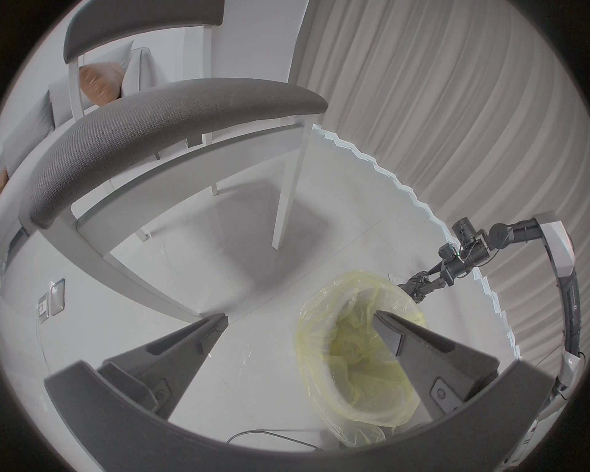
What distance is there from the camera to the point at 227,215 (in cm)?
58.2

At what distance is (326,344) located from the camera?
0.19 metres

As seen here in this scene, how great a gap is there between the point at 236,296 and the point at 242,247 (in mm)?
165

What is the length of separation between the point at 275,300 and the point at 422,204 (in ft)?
4.14

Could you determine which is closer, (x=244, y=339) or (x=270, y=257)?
(x=244, y=339)

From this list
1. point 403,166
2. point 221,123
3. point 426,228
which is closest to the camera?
point 221,123

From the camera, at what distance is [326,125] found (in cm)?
133.6

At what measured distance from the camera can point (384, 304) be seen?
10.91 inches

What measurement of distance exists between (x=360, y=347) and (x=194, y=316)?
40.6cm

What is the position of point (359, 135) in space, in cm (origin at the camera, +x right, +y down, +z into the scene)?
(56.5, -87.8, 118.5)

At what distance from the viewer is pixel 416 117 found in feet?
2.50

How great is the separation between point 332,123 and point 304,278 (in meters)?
1.48

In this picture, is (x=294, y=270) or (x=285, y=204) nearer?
(x=285, y=204)

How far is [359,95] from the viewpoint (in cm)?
96.4

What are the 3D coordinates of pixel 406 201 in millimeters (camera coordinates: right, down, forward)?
(785, -248, 970)

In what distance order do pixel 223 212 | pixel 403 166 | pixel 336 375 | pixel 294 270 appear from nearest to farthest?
pixel 336 375 < pixel 294 270 < pixel 223 212 < pixel 403 166

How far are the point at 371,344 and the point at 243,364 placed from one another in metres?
0.32

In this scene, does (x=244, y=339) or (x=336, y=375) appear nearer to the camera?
(x=336, y=375)

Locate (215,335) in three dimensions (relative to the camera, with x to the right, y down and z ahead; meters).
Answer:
(-0.047, 0.059, 0.080)

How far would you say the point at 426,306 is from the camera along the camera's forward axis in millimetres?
523

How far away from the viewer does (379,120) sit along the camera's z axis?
96.8 cm

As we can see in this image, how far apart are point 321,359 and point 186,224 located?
0.59m

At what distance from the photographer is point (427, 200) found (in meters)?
0.97
